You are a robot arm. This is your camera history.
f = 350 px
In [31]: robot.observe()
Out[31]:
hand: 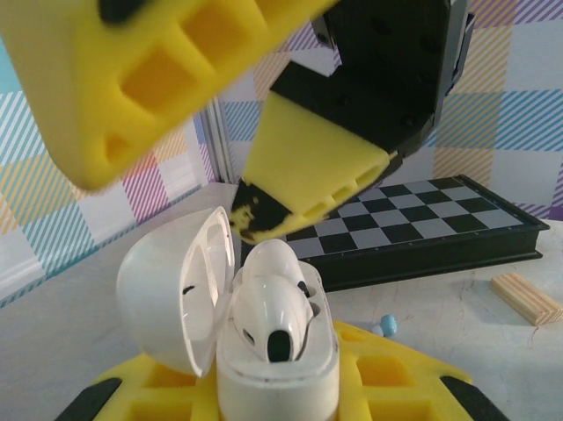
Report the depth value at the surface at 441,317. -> Approx. 34.5 cm
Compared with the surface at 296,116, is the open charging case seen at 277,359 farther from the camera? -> No
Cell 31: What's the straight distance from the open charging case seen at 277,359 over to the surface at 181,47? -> Approx. 4.7 cm
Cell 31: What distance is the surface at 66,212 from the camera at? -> Approx. 54.6 cm
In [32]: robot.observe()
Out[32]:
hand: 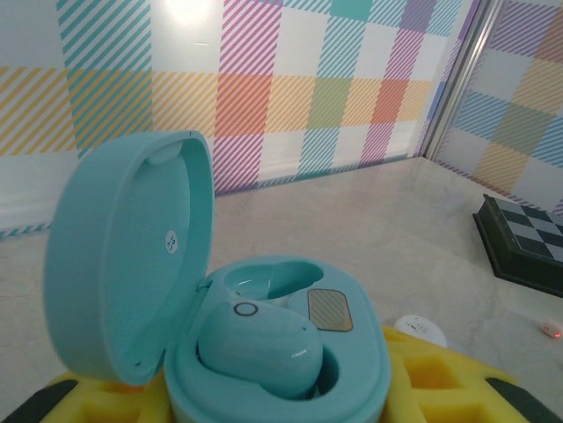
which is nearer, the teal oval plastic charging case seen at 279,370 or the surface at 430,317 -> The teal oval plastic charging case seen at 279,370
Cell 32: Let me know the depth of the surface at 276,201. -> Approx. 52.6 cm
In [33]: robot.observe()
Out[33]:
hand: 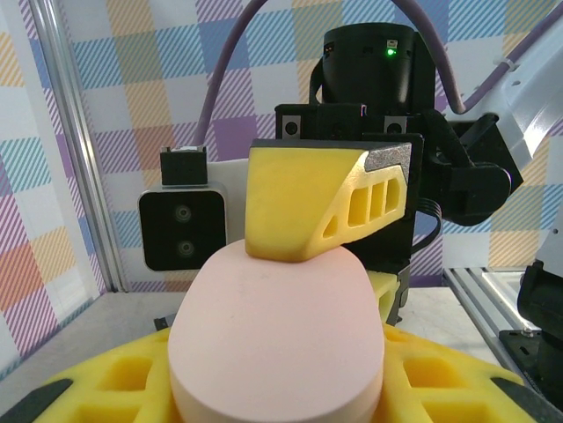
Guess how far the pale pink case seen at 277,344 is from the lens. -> Approx. 5.8 cm
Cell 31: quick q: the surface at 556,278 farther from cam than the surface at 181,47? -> Yes
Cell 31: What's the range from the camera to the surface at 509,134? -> Approx. 51.9 cm
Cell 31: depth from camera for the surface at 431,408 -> Approx. 5.4 cm
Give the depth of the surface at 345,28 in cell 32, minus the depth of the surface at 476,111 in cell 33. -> 28.6 cm
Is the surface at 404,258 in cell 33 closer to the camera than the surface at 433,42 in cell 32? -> Yes
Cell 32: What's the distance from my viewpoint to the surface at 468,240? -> Approx. 52.2 cm
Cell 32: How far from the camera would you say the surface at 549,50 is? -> Approx. 66.2 cm
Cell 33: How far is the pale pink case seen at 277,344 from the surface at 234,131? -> Approx. 66.1 cm
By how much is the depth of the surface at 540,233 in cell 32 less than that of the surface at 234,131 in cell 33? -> 19.6 cm
